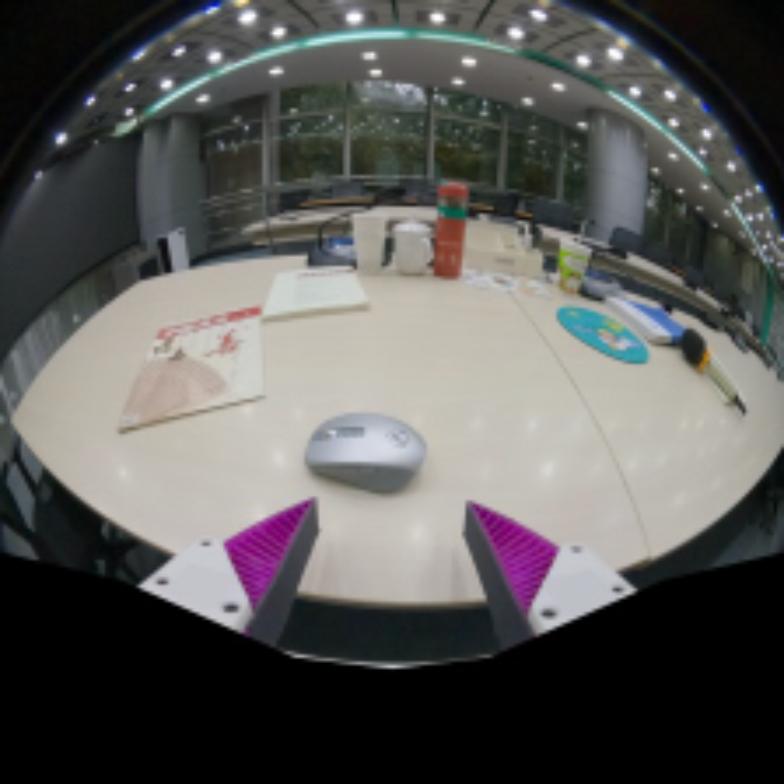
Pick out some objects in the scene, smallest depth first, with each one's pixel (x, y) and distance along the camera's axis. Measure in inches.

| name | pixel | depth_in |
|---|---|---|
| silver computer mouse | [376, 453] | 9.0 |
| magazine | [211, 362] | 14.6 |
| teal round mouse pad | [603, 334] | 19.1 |
| white notebook | [306, 292] | 21.3 |
| red bottle | [453, 197] | 21.5 |
| white paper cup | [369, 232] | 23.4 |
| white mug | [411, 239] | 23.5 |

